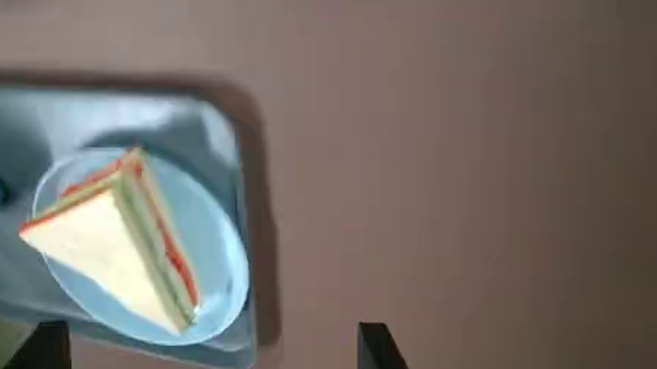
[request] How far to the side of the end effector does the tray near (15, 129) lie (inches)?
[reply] 7.1 in left
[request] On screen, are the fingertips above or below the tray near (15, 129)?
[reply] below
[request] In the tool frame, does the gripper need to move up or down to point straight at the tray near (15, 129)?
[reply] up
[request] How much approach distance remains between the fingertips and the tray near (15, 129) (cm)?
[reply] 30.1 cm
